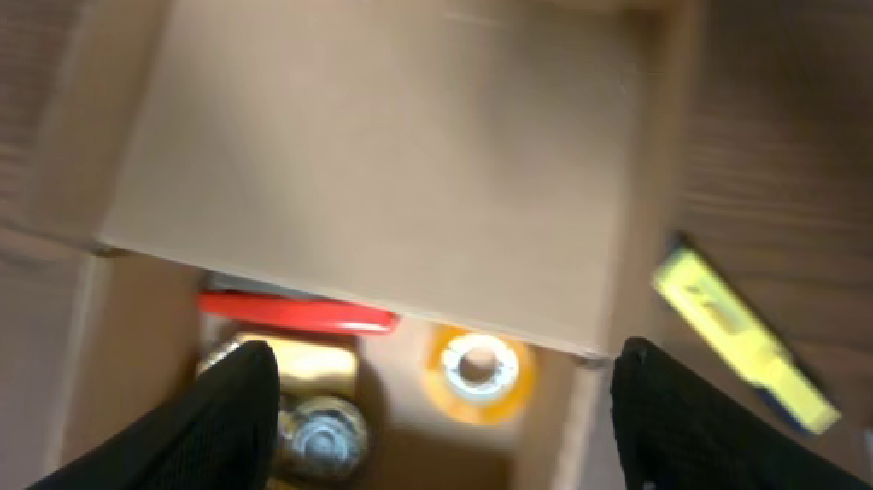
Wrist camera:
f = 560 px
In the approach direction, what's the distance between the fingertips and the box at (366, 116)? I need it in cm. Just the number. 12.7
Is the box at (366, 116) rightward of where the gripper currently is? No.
